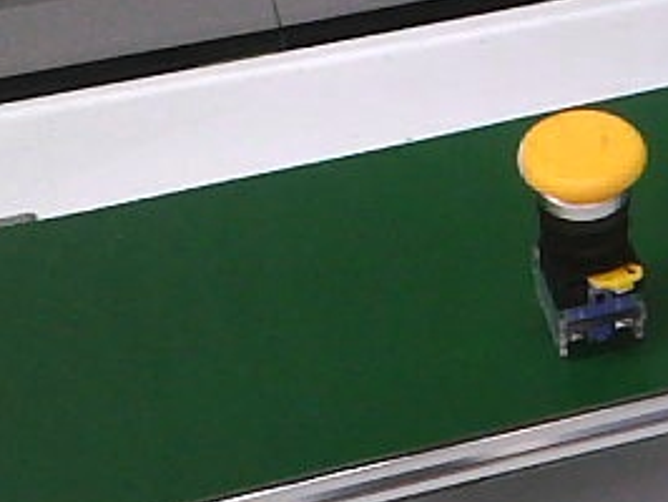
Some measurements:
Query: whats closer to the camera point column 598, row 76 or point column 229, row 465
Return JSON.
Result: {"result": "point column 229, row 465"}
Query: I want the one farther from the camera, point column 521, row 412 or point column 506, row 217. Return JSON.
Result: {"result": "point column 506, row 217"}
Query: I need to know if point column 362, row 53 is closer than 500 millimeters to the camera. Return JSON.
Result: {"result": false}
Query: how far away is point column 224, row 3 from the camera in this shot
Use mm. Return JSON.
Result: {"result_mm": 651}
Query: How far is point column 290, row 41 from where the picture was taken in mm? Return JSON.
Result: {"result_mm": 672}
